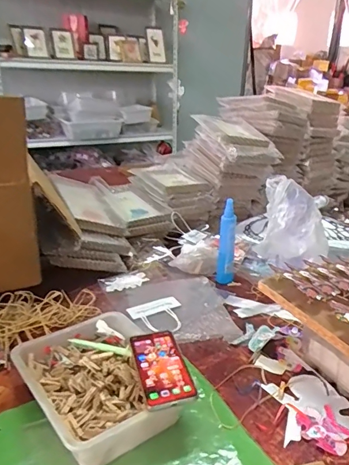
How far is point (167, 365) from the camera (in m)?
0.645
